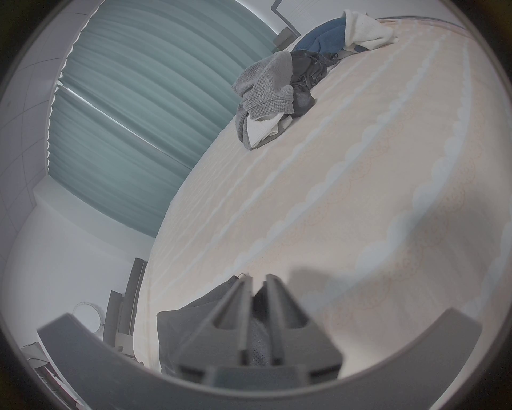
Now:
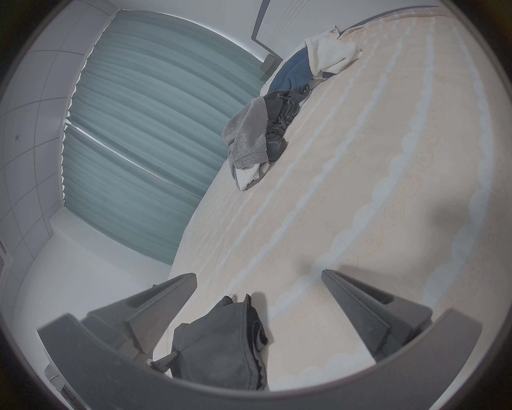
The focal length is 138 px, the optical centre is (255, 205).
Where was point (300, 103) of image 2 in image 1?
[328, 68]
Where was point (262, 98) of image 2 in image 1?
[289, 52]
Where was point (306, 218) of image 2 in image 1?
[366, 168]
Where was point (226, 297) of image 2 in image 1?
[234, 277]
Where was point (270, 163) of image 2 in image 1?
[294, 118]
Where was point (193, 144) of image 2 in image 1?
[189, 110]
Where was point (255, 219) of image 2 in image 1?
[275, 176]
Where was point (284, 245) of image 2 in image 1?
[335, 202]
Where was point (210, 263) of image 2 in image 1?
[203, 234]
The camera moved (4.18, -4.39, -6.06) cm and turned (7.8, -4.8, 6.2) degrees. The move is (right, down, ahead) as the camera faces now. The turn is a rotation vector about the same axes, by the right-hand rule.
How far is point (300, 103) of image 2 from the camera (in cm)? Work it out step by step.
In image 1: (328, 68)
Lens distortion: too large to triangulate
Depth by eye ≈ 32.2 cm
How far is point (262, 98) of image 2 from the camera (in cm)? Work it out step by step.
In image 1: (289, 52)
Lens distortion: too large to triangulate
Depth by eye ≈ 31.1 cm
